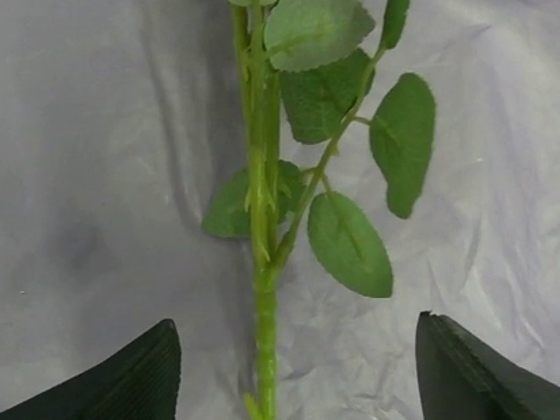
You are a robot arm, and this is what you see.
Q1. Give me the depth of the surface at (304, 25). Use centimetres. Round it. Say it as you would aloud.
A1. Fourteen centimetres.

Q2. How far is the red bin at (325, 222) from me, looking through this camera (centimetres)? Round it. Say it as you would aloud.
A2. Not in this picture.

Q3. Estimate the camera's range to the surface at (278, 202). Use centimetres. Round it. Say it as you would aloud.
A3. Fifteen centimetres.

